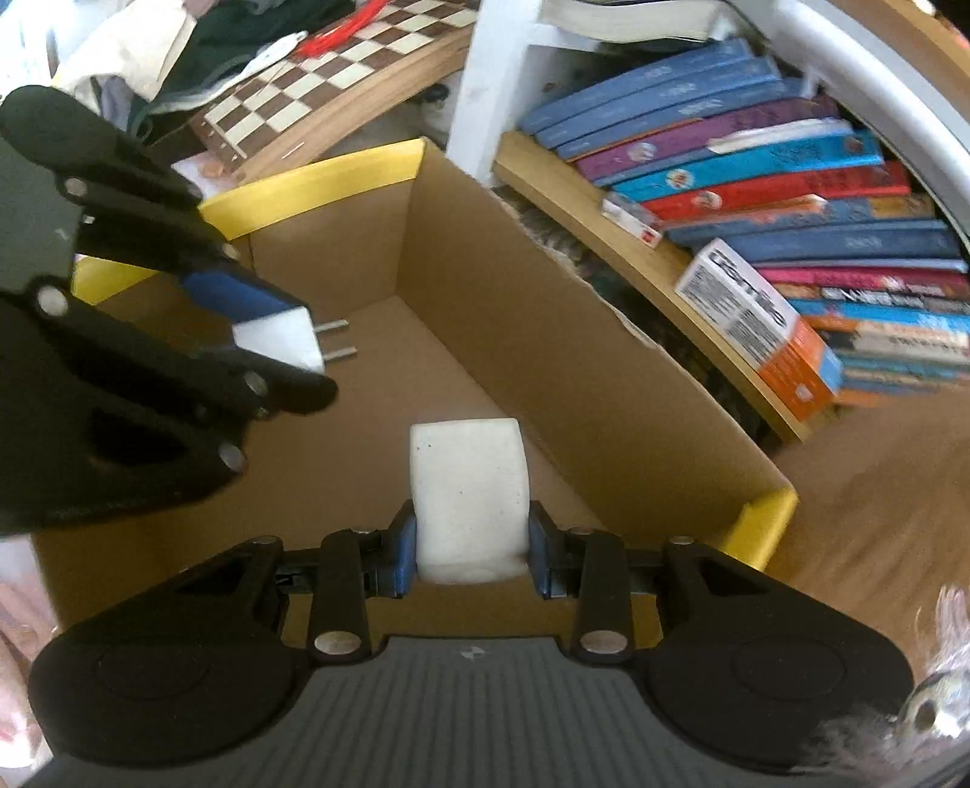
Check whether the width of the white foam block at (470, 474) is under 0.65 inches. No
